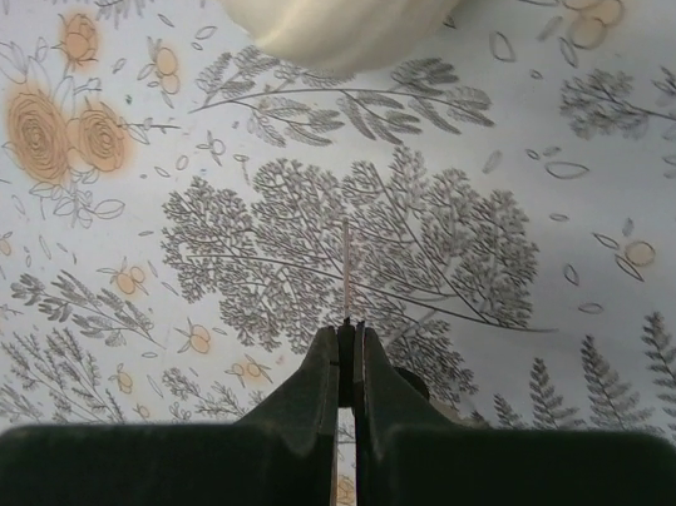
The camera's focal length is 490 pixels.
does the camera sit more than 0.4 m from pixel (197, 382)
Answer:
no
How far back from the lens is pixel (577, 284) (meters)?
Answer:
0.148 m
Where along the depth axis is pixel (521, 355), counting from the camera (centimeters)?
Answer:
16.3 cm
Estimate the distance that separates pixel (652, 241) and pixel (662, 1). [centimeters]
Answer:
6.1 cm
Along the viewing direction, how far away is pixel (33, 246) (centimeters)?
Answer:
26.2 cm
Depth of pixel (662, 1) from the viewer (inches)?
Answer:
4.7 in
